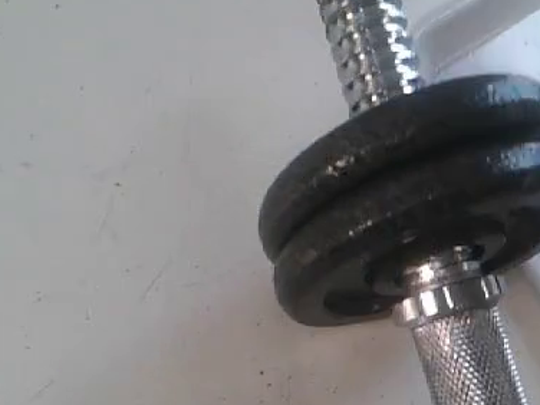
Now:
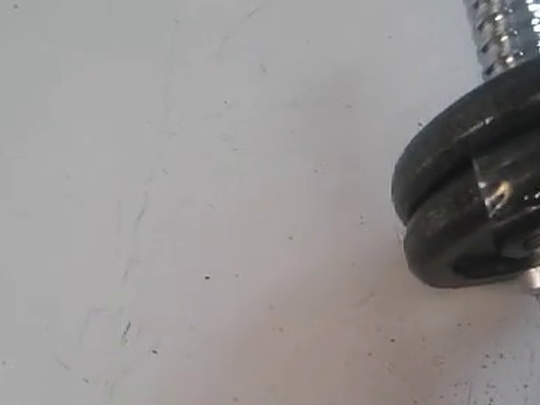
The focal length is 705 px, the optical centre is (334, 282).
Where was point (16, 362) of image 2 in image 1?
out of view
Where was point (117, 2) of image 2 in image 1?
out of view
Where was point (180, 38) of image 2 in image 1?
out of view
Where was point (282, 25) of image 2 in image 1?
out of view
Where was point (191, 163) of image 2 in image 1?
out of view
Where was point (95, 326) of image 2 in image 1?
out of view
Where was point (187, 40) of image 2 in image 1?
out of view
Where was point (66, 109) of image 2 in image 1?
out of view
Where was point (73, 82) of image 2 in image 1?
out of view
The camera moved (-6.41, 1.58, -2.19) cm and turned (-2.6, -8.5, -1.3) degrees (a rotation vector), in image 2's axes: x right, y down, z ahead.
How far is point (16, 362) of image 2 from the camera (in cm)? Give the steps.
In image 1: out of view, so can't triangulate
Estimated depth: about 21.0 cm
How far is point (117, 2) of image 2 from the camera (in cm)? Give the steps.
In image 1: out of view, so can't triangulate
Estimated depth: about 24.2 cm
